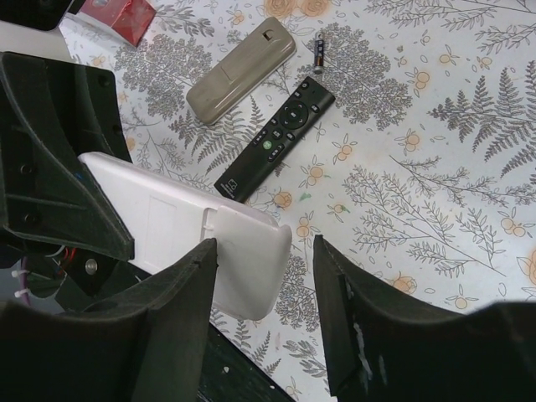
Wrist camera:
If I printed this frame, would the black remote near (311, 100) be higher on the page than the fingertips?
Yes.
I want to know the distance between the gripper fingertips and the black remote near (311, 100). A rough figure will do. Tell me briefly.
Something like 9 inches.
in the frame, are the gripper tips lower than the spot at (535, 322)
No.
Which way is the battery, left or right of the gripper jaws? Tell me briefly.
Looks like right.
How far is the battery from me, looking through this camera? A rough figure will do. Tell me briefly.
About 13 inches.
